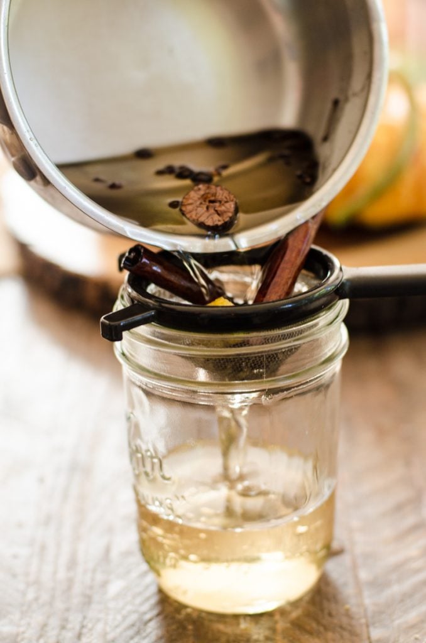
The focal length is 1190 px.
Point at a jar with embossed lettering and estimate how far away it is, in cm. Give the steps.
Pixel: (234, 444)
Endpoints: (225, 269), (239, 611)
Size in the image = √((239 − 225)² + (611 − 269)²) = 342 px
Real size ≈ 13.0 cm
Depth = focal length × real size ÷ size in the image = 1190 × 13.0 ÷ 342 = 45.2 cm
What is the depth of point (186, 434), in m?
0.454
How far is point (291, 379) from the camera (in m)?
0.433
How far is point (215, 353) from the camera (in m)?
0.417
